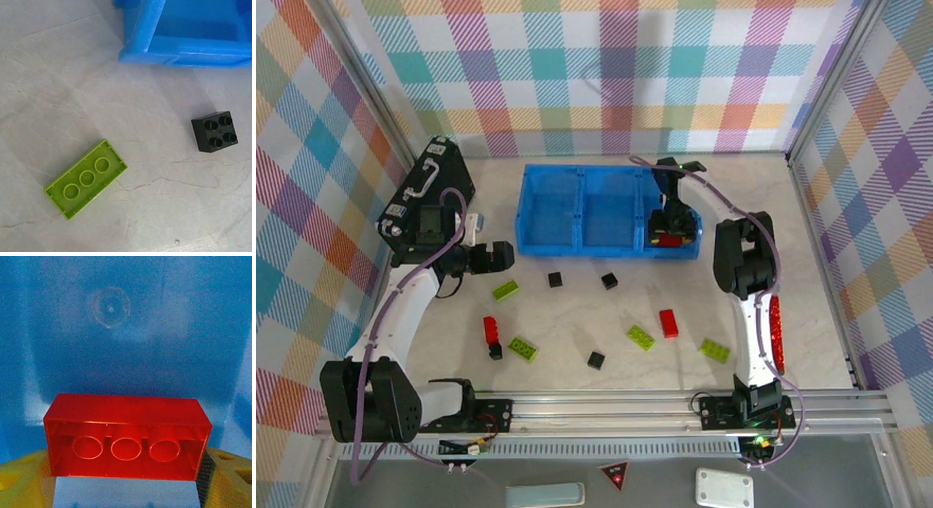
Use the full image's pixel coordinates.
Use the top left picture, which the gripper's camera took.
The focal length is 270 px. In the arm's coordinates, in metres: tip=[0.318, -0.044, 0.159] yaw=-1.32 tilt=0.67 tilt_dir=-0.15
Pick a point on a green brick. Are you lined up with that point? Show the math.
Green brick: at (86, 188)
Spot straight below the gripper: (75, 166)
Offset right in the image ≈ 0.009 m
Offset up in the image ≈ -0.017 m
Image right, in the arm's axes = (cos(yaw), sin(yaw)) = (cos(-1.32), sin(-1.32)) = (0.248, -0.969)
Image up, in the arm's axes = (-sin(yaw), cos(yaw)) = (0.969, 0.248)
Move = offset right · image right + offset up · image up = 0.009 · (0.248, -0.969) + (-0.017) · (0.969, 0.248) = (-0.014, -0.013) m
Target = tip + move = (0.318, -0.044) + (-0.014, -0.013) = (0.304, -0.057) m
Length of the move = √((-0.014)² + (-0.013)²) = 0.019 m
Lined up (within 0.02 m)? 0.019 < 0.02, so yes
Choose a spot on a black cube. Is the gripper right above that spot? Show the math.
Black cube: at (215, 131)
Spot straight below the gripper: (75, 166)
Offset right in the image ≈ 0.127 m
Offset up in the image ≈ 0.028 m
Image right, in the arm's axes = (cos(yaw), sin(yaw)) = (cos(-1.32), sin(-1.32)) = (0.248, -0.969)
Image up, in the arm's axes = (-sin(yaw), cos(yaw)) = (0.969, 0.248)
Move = offset right · image right + offset up · image up = 0.127 · (0.248, -0.969) + 0.028 · (0.969, 0.248) = (0.059, -0.116) m
Target = tip + move = (0.318, -0.044) + (0.059, -0.116) = (0.377, -0.160) m
Length of the move = √(0.059² + (-0.116)²) = 0.130 m
Lined up (within 0.02 m)? 0.130 ≥ 0.02, so no
